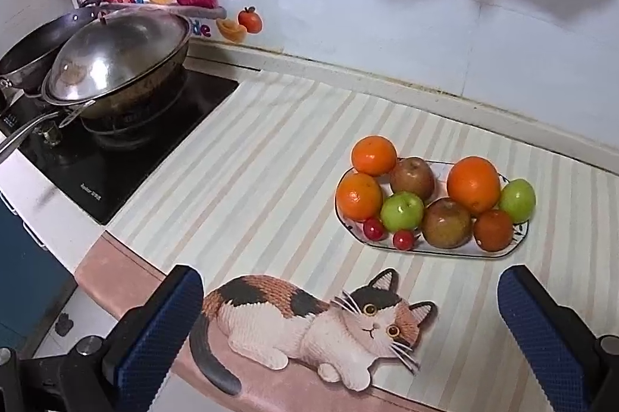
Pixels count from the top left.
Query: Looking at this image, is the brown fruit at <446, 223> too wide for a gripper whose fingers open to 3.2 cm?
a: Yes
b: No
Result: a
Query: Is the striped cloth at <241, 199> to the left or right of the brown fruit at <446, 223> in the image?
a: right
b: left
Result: b
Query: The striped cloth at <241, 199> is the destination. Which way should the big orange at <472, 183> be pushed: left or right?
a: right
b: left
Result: b
